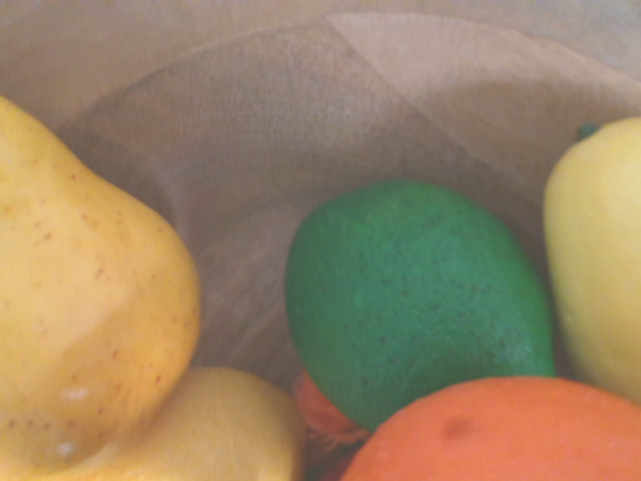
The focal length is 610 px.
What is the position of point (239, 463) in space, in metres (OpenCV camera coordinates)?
(-0.021, 0.058, 0.155)

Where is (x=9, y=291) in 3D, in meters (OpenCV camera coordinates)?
(-0.063, 0.011, 0.124)

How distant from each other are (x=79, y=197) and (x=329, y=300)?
64 millimetres

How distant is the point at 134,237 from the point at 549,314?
3.97 inches

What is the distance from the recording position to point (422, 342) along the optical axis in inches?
5.66

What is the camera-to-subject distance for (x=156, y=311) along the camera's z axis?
0.460 feet

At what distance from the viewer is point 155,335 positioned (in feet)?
0.46

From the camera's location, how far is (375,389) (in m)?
0.15

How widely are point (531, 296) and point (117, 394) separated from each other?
0.10 metres

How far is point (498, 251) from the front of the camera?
0.15 meters

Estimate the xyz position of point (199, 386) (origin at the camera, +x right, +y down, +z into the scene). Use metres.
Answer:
(-0.034, 0.042, 0.168)

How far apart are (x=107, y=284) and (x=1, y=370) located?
26mm

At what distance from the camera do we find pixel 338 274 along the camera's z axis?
0.509 feet

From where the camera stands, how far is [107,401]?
13.2 cm

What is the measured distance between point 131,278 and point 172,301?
1.2cm

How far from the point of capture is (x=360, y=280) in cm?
15.1

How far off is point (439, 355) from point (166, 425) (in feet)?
0.23

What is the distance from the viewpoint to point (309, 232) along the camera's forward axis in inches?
6.59
